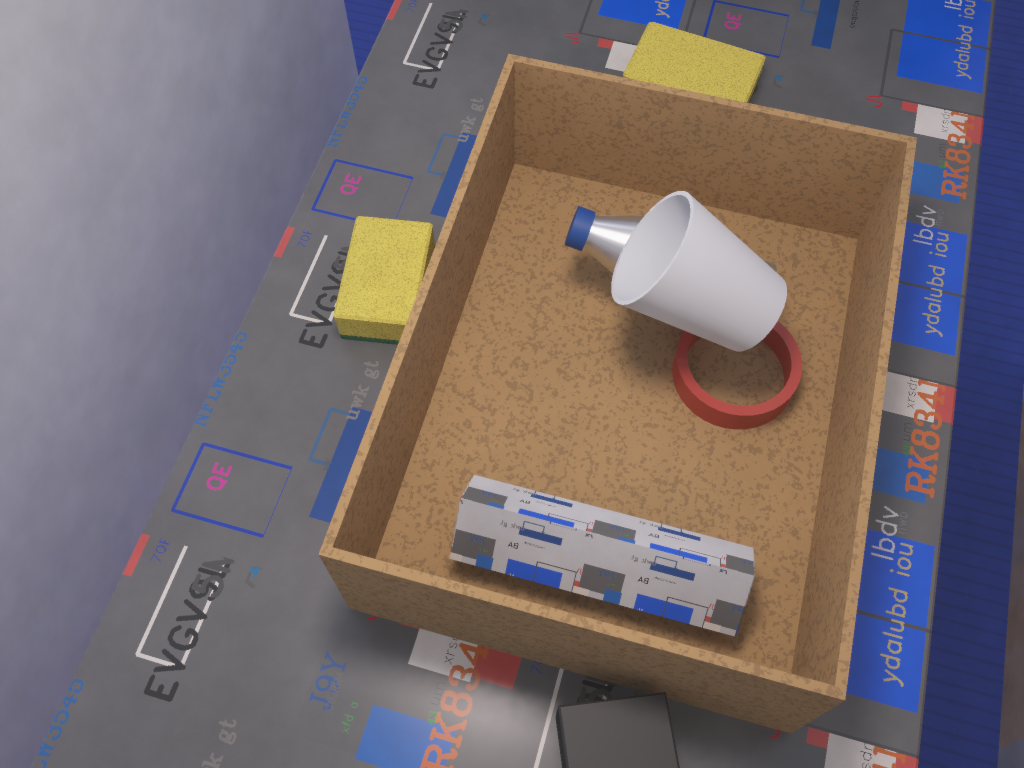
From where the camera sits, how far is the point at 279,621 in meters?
0.684

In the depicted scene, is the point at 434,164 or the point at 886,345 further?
the point at 434,164

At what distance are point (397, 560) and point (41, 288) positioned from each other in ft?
1.202

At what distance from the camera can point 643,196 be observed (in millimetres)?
840

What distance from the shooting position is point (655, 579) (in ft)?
2.127

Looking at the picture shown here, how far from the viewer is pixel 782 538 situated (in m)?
0.706

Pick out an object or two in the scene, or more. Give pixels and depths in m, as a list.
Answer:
- cup (699, 276): 0.632 m

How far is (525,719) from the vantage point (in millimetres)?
654

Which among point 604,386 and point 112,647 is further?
point 604,386

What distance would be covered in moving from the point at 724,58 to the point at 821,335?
269 millimetres

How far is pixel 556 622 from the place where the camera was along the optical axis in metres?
0.567

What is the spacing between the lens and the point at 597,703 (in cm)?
61.2

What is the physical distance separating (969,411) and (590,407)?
97.7 cm

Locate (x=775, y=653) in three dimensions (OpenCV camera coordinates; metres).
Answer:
(0.174, 0.178, 0.670)

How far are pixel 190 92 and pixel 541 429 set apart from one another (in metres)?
0.489

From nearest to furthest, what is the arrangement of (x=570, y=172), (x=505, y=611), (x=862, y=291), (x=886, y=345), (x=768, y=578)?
(x=505, y=611), (x=886, y=345), (x=768, y=578), (x=862, y=291), (x=570, y=172)

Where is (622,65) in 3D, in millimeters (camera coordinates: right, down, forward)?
(99, -285, 910)

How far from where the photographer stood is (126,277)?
920mm
